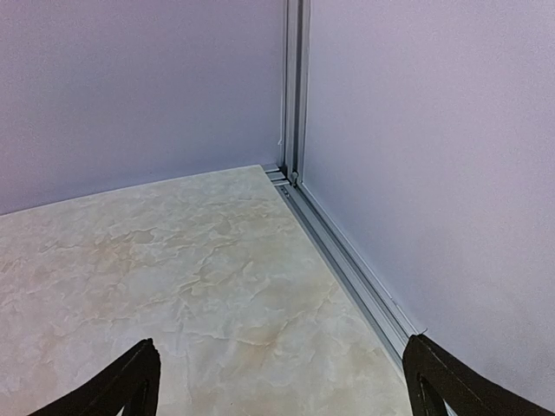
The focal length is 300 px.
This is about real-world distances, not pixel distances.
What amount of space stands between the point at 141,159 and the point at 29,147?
0.640ft

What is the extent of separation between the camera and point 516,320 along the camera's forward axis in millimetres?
150

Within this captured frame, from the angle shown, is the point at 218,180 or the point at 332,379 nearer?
the point at 332,379

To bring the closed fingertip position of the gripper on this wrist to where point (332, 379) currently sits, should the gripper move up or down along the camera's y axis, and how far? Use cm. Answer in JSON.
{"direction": "down", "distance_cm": 7.6}

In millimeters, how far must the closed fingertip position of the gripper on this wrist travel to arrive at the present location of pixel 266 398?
121

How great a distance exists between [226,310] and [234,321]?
0.046 ft

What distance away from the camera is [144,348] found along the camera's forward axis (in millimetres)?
84

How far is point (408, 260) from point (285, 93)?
0.313 meters

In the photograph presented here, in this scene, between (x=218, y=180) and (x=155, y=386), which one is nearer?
(x=155, y=386)

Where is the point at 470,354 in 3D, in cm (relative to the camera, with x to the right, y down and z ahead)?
(16.0, 12.3, 19.0)

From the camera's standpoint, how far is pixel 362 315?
0.814 feet

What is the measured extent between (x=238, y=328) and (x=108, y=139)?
34.0cm

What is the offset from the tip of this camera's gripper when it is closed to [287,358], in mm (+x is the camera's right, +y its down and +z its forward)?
(5, 65, 116)

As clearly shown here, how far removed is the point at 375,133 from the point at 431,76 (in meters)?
0.100

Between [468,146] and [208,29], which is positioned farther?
[208,29]

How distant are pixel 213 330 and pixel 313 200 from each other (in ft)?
0.891

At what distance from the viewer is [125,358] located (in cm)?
7.5

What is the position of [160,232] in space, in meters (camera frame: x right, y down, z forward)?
(-0.140, 0.031, 0.332)

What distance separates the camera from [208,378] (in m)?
0.192

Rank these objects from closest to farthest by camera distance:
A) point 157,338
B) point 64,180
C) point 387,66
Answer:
point 157,338, point 387,66, point 64,180

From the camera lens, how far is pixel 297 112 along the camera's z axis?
0.455 metres

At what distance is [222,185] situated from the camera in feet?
1.388

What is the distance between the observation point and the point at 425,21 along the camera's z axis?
0.186 m

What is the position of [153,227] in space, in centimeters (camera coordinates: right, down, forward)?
(-15.3, 2.5, 33.9)

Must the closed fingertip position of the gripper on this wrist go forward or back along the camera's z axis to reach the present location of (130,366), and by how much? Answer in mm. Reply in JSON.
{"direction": "back", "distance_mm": 20}

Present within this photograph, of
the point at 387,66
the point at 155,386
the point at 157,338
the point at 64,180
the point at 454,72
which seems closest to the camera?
the point at 155,386

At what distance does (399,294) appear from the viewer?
0.287 meters
